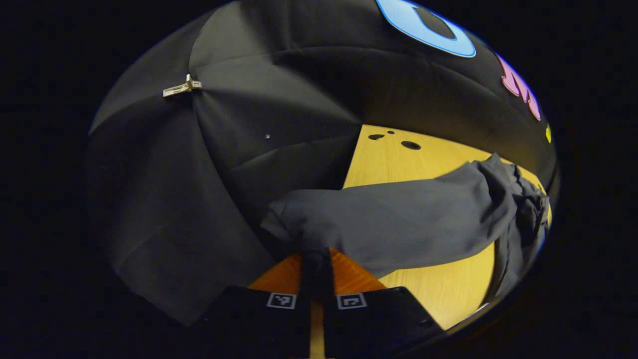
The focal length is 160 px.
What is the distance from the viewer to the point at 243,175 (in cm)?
39.6

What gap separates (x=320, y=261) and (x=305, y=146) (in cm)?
38.7

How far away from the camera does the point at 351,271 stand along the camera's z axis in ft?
0.307

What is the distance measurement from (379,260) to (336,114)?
428 millimetres

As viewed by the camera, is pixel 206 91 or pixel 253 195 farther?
pixel 253 195

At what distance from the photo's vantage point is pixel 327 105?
1.316 ft

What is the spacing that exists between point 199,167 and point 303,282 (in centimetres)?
36.8

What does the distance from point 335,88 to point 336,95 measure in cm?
2.8

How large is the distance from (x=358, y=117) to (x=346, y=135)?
77 mm

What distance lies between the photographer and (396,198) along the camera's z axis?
202 mm

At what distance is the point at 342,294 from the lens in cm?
6.8

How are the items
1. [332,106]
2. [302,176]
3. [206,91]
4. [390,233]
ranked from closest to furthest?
[390,233] < [206,91] < [332,106] < [302,176]

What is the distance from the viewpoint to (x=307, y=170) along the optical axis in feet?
1.588

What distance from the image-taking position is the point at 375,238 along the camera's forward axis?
0.151 metres

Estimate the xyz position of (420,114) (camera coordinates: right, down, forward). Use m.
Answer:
(0.299, -0.230, 0.355)

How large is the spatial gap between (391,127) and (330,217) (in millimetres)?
430

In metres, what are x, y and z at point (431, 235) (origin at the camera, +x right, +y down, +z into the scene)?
(0.131, 0.067, 0.142)

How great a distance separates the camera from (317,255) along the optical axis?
0.397 ft

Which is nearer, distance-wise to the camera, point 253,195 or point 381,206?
point 381,206

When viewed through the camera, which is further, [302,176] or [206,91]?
[302,176]

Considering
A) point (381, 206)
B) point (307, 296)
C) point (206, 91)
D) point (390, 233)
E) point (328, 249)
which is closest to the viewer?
point (307, 296)

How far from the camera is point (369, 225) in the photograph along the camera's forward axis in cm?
16.5

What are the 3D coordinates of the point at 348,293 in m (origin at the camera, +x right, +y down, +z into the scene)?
(0.017, 0.069, 0.068)
